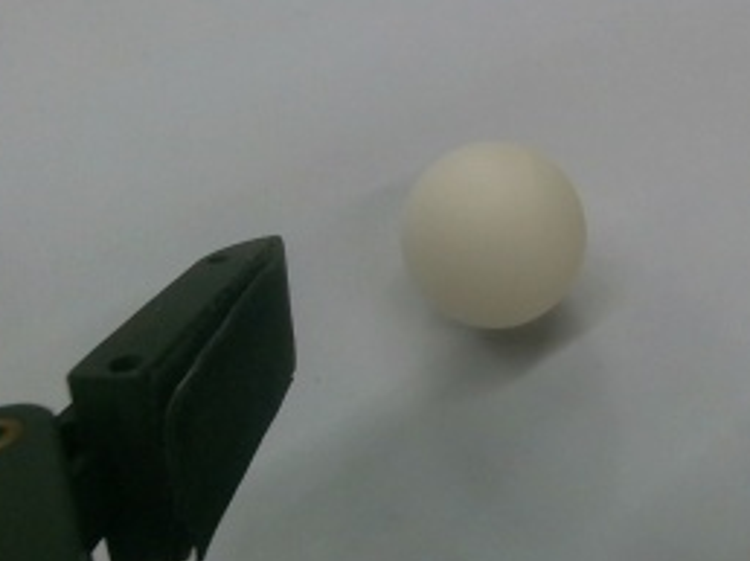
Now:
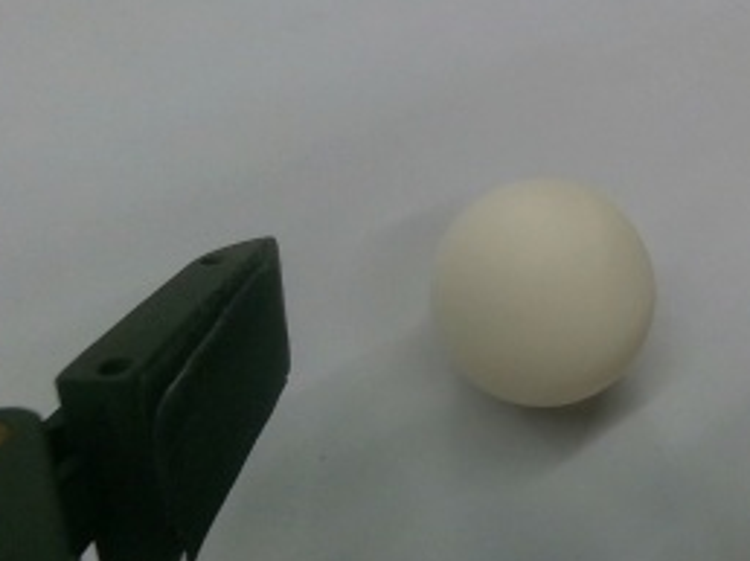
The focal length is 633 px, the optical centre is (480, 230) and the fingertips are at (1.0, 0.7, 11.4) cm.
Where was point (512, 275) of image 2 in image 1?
[467, 222]
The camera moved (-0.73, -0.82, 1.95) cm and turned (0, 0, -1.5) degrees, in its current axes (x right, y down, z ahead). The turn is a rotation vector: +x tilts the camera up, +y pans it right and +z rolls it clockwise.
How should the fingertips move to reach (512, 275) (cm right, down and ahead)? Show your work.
Same point in image 1: (467, 222)
Lens distortion: small
Corrected for the turn = (467, 222) rotated by (0, 0, 1.5) degrees = (467, 222)
Shift in y = 222 − 275 = -53 px
Pixels from centre = 222 − 230 = -8 px
Depth = (focal length × move down − pixels from centre × move ahead) / shift = (633 × (-0.82) − (-8) × 1.95) / (-53) = (-519.06 − (-15.6)) / (-53) = -503.46 / (-53) = 9.5 cm
Right of the camera = (x − centre x) × depth / focal length = (512 − 480) × 9.5 / 633 = 0.5 cm
Down from the camera = (y − centre y) × depth / focal length = (275 − 230) × 9.5 / 633 = 0.7 cm
From the fingertips = (right, down, depth) − fingertips = (0.5, 0.7, 9.5) − (1.0, 0.7, 11.4) = (-0.5, 0.0, -1.9) cm
If I closed now, would that point be between the fingertips? yes
